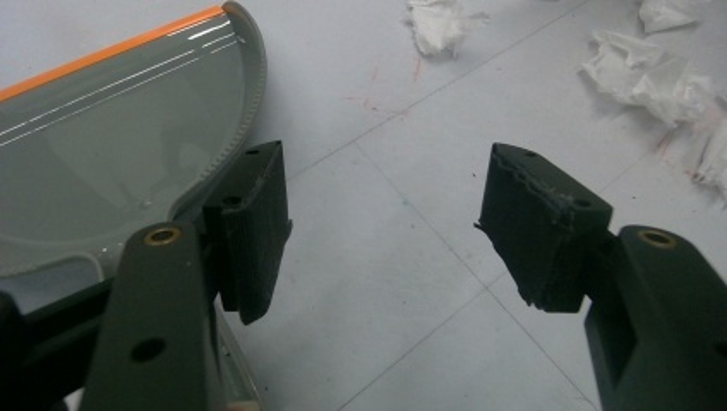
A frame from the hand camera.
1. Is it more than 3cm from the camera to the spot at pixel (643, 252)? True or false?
true
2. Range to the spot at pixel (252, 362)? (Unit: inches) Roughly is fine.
6in
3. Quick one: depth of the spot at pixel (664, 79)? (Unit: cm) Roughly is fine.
18cm
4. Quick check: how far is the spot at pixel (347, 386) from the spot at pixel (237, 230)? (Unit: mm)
86mm
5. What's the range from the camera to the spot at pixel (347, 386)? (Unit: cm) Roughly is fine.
14cm
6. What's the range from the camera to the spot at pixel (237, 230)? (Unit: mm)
78mm
